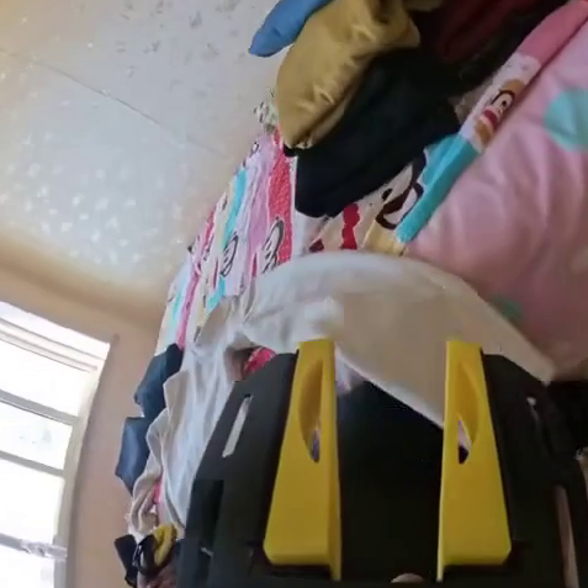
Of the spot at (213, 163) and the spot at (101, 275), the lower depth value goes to the spot at (213, 163).
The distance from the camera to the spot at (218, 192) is 7.9ft.
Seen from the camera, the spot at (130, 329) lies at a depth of 9.7ft.
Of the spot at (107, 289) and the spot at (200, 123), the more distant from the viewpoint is the spot at (107, 289).
